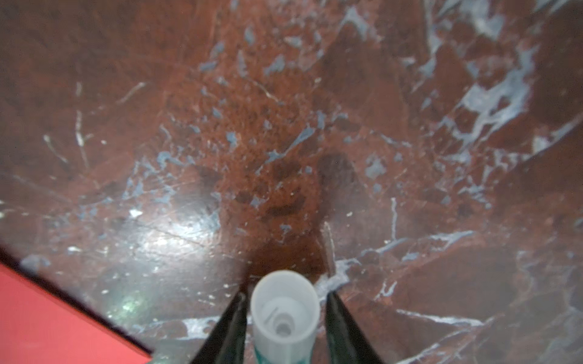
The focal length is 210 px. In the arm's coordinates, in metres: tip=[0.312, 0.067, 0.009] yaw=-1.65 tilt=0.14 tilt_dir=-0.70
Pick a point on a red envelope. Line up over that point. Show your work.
Red envelope: at (47, 332)
Spot straight below the gripper: (285, 293)
Gap right in the image ≈ -0.107 m
Gap up in the image ≈ -0.010 m
Image right, in the arm's axes = (cos(yaw), sin(yaw)) = (cos(-1.65), sin(-1.65)) = (-0.079, -0.997)
Image up, in the arm's axes = (-sin(yaw), cos(yaw)) = (0.997, -0.079)
Move = gap right * image right + gap up * image up = -0.107 * (-0.079, -0.997) + (-0.010) * (0.997, -0.079) = (-0.002, 0.107) m
Goal = tip + move = (0.312, 0.067) + (-0.002, 0.107) = (0.310, 0.174) m
Length of the move = sqrt((-0.002)^2 + 0.107^2) = 0.107 m
Already lined up (within 0.02 m)? 0.107 >= 0.02, so no
